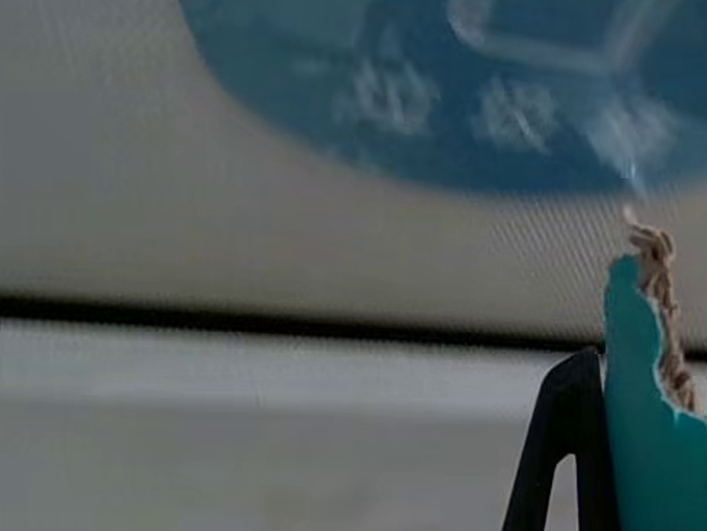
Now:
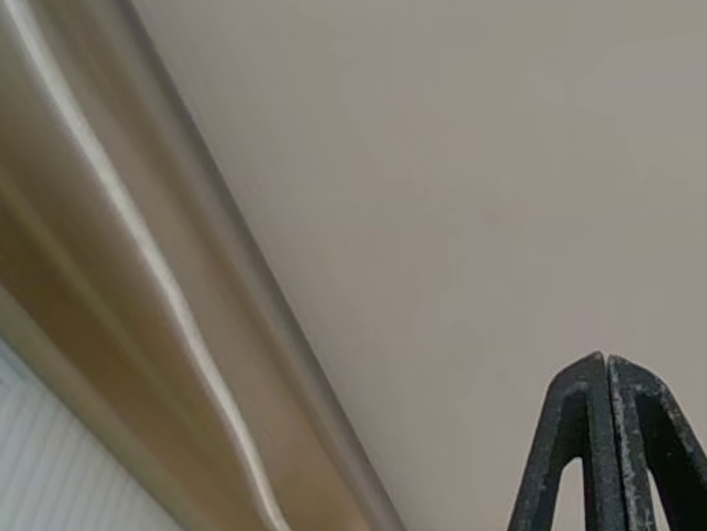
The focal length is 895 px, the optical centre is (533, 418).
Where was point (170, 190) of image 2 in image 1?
out of view
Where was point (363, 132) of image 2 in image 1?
out of view
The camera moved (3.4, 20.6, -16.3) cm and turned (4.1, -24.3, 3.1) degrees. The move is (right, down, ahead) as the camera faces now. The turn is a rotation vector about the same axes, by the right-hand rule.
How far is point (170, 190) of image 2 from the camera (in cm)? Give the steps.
Match in image 1: out of view, so can't triangulate
Depth by eye ≈ 41.9 cm
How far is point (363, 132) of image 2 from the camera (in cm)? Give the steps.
Match in image 1: out of view, so can't triangulate
Depth by eye ≈ 43.5 cm
